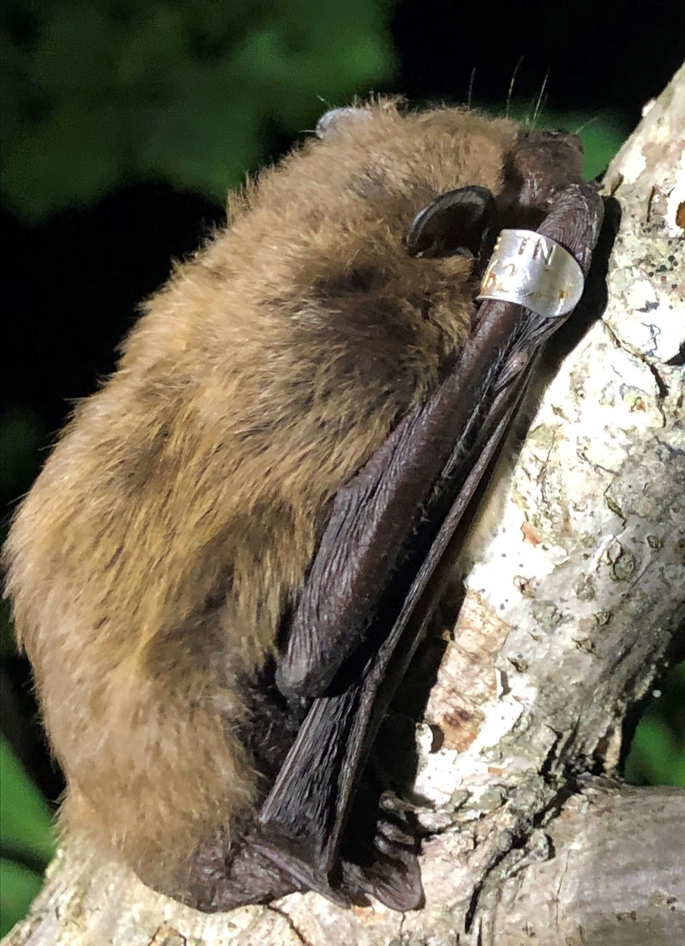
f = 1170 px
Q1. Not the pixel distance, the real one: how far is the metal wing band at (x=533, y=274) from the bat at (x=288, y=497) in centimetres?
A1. 1.9cm

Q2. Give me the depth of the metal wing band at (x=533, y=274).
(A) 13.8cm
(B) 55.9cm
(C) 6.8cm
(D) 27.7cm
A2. C

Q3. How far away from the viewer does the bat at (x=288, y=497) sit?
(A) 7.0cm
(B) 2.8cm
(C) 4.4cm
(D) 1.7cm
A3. A

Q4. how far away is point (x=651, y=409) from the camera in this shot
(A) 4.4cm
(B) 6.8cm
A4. B

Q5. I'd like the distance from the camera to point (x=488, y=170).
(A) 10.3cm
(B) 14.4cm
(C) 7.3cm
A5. C

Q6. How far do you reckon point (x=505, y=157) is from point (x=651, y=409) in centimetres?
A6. 2.0cm

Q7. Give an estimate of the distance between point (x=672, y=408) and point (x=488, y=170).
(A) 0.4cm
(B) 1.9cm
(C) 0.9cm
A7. B

